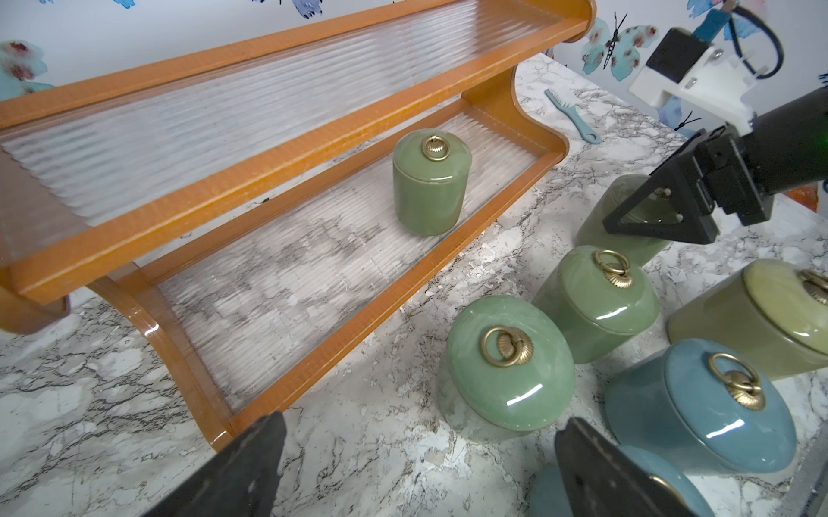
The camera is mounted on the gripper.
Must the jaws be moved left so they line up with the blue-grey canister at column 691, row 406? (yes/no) no
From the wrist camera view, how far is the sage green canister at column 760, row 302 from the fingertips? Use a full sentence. The separation between the fingertips and the sage green canister at column 760, row 302 measures 28.3cm.
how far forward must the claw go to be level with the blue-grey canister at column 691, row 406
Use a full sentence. Measured along the approach axis, the fingertips are short of the blue-grey canister at column 691, row 406 by 6.0cm.
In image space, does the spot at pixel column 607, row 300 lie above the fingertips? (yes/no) Yes.
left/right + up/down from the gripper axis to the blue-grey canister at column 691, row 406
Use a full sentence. Aligning the claw with the blue-grey canister at column 691, row 406 in the tool frame takes 16.9cm right and 6.7cm down.
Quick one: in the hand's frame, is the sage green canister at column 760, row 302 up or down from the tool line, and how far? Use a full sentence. The gripper's vertical error to the sage green canister at column 760, row 302, expressed in its own frame, is 3.4cm down.
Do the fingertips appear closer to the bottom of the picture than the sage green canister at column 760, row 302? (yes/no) Yes.
